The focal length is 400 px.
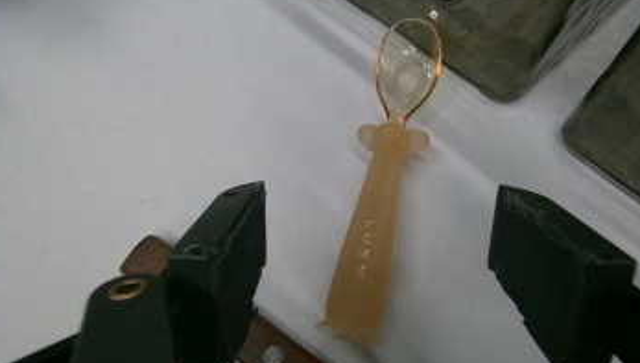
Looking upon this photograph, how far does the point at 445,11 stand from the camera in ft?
0.502

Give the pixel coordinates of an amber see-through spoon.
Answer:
[382,188]

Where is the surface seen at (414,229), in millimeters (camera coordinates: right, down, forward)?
(34, 17, 142)

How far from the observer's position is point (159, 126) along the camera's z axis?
174 mm

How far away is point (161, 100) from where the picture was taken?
0.181 metres

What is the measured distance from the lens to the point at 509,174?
0.148 meters

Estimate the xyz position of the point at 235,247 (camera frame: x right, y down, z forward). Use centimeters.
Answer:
(-1.5, 1.2, 7.4)

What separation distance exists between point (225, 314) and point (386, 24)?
0.525 ft

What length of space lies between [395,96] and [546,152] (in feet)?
0.207

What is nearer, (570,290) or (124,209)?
(570,290)

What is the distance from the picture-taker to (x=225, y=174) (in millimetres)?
159

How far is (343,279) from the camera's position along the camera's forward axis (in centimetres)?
12.3

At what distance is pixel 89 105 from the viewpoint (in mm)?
183

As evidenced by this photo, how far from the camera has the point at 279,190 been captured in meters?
0.153

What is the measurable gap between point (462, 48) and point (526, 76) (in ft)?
0.089

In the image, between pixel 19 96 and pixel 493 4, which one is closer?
pixel 493 4

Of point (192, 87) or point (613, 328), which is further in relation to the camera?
point (192, 87)

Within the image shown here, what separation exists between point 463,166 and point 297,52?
0.092 metres
